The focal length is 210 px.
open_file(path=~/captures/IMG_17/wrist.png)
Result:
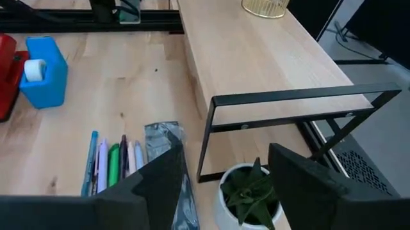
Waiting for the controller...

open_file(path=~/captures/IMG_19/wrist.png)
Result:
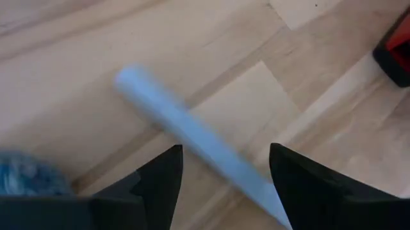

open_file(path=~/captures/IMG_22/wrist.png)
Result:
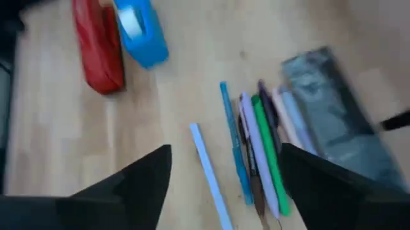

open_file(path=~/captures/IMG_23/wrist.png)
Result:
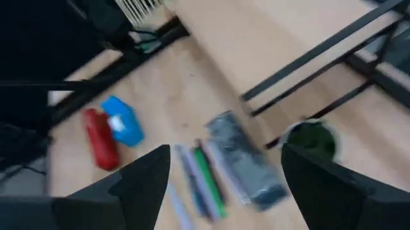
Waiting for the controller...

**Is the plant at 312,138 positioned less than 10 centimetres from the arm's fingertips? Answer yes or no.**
No.

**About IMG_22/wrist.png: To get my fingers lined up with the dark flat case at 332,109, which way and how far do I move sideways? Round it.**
Right: 13 centimetres.

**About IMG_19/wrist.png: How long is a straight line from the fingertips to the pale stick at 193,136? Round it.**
2 centimetres.

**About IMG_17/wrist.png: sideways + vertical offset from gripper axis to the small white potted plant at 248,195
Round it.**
Right: 4 centimetres / down: 10 centimetres.

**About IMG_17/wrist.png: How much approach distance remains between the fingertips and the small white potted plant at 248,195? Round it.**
9 centimetres.

